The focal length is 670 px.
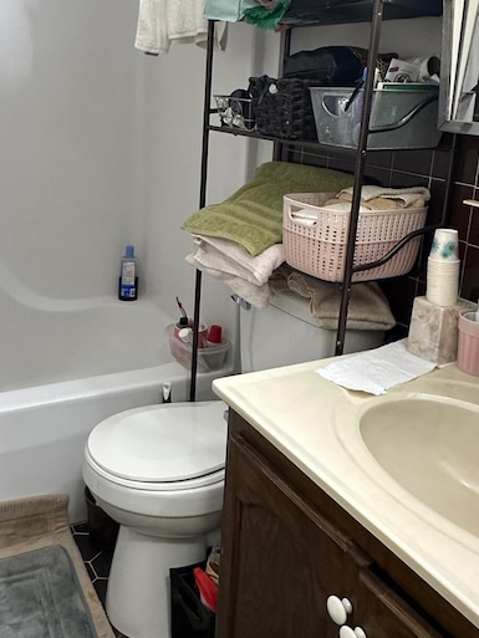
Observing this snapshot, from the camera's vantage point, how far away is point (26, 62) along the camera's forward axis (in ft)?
7.65

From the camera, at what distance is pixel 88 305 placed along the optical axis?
2696 mm

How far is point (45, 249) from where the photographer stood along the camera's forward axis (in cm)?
258

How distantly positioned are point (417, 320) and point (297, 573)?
51cm

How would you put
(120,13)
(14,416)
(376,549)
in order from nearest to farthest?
(376,549)
(14,416)
(120,13)

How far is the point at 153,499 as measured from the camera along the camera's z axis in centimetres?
150

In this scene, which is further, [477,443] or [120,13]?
[120,13]

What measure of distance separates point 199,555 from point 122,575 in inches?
7.6

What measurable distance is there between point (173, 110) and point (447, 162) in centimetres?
128

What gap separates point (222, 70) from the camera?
1916 millimetres

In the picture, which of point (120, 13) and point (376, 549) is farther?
point (120, 13)

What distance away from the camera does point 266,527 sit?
114 cm

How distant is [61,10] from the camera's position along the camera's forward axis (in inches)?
91.8

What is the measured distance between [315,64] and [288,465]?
84cm

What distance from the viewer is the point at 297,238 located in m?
1.33

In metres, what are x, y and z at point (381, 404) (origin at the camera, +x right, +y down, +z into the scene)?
(0.23, 0.14, 1.13)

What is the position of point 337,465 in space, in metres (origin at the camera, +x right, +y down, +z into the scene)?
(0.13, 0.20, 0.97)

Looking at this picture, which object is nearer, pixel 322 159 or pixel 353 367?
pixel 353 367

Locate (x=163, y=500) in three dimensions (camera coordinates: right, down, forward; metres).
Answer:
(-0.17, 0.39, 1.50)

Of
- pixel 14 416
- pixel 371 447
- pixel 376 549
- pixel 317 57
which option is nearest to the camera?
pixel 376 549

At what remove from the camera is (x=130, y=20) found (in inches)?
96.5

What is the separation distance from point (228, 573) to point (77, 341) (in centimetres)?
158

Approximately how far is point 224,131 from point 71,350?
1397 millimetres
